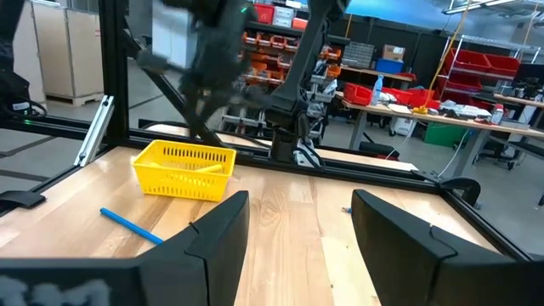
farther one between the spot at (318, 292) and the spot at (469, 84) = spot at (469, 84)
the spot at (240, 240) depth value (centimetres) = 8.7
estimated 3D distance, the spot at (110, 122) to the spot at (47, 150) (centimetres) = 231.9
the spot at (110, 122) camera distance (centimetres) = 56.7
the spot at (407, 269) depth (centimetres) = 6.8
